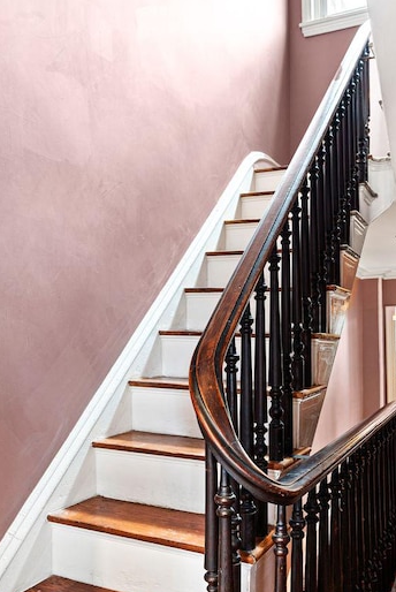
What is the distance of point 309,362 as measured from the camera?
2170 mm

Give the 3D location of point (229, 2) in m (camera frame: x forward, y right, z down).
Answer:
(3.70, 0.20, -1.85)

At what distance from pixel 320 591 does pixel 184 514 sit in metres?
0.62

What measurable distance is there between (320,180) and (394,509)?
157 cm

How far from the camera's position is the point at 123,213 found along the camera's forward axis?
258 centimetres

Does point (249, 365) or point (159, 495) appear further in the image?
point (159, 495)

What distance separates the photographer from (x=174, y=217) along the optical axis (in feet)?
9.74

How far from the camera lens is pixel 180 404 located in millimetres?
2359

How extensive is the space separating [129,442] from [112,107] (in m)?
1.44

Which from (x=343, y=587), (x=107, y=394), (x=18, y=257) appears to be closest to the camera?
(x=343, y=587)

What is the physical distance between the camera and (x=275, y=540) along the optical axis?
1.25 metres

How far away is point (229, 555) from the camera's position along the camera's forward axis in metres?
1.27

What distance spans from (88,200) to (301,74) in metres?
3.02

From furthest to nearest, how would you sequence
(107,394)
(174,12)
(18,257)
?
(174,12)
(107,394)
(18,257)

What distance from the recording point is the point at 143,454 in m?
2.14

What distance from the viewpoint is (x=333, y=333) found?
2542 mm

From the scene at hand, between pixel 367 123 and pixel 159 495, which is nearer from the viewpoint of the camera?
pixel 159 495

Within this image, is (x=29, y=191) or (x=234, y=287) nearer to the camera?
(x=234, y=287)

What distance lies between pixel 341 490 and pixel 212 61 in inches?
106

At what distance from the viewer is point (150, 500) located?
2.11m

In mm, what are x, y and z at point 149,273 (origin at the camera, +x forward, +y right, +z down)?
(2732, -233, -103)

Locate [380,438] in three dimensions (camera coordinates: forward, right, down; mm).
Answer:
(2293, 756, 590)

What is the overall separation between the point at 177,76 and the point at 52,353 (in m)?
1.74
